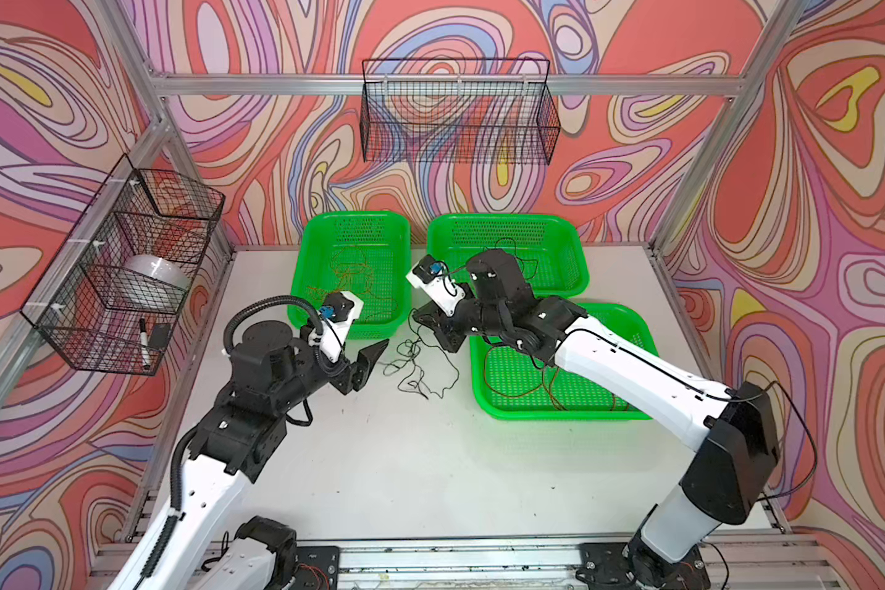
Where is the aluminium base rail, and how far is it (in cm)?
(500, 586), 73.5 cm
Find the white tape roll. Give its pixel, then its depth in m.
(147, 277), 0.707 m
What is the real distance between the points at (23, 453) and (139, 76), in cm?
69.0
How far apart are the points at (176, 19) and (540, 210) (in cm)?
90.8
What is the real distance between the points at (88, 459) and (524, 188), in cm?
106.1
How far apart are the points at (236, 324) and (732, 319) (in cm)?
102.4
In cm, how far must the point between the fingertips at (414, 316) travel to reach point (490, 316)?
17.3
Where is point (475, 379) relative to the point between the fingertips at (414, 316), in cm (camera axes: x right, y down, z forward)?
11.5, 12.9, 9.7
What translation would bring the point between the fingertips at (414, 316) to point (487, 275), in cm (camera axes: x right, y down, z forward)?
10.1, -6.3, -17.5
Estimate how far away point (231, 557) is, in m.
0.60
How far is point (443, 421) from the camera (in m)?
0.92
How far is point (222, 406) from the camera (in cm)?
52.7
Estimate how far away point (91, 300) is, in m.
0.73
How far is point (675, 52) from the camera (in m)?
0.92
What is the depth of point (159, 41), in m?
0.87
